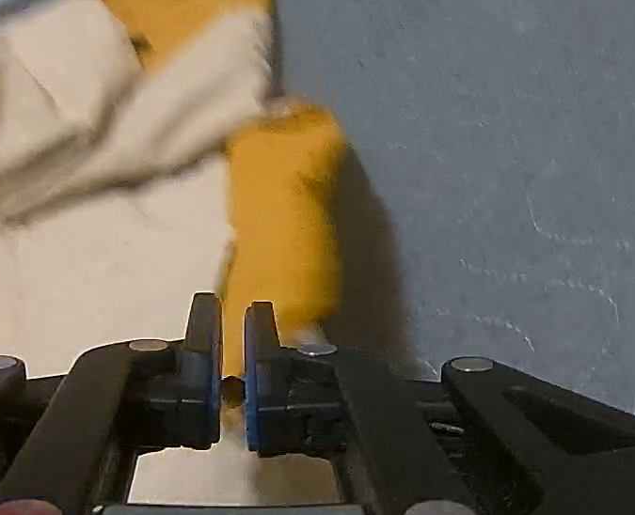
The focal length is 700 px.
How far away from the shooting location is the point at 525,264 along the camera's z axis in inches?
16.32

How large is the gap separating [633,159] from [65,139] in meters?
0.42

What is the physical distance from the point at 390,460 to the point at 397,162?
1.426ft

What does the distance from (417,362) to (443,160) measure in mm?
163

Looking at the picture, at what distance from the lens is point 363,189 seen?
1.592 feet

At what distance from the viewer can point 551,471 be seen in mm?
70

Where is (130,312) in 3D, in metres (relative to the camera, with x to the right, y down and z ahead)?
(-0.119, 0.037, 0.441)

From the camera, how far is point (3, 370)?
3.46 inches

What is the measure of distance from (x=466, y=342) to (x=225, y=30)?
345 millimetres

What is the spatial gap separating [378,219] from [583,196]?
0.14 meters

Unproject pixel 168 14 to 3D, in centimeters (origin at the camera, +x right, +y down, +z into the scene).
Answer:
(-14.4, -23.7, 64.6)

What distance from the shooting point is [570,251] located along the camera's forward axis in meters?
0.41

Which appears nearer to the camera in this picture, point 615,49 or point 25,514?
point 25,514

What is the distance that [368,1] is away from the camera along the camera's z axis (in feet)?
2.09

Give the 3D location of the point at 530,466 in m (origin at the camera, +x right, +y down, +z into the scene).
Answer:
(0.023, 0.023, 0.072)

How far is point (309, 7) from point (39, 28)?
0.890 feet

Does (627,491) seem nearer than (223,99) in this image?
Yes

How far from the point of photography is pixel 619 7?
547 millimetres

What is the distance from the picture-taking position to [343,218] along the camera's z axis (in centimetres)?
47.0

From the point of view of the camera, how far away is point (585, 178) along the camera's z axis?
1.465 ft
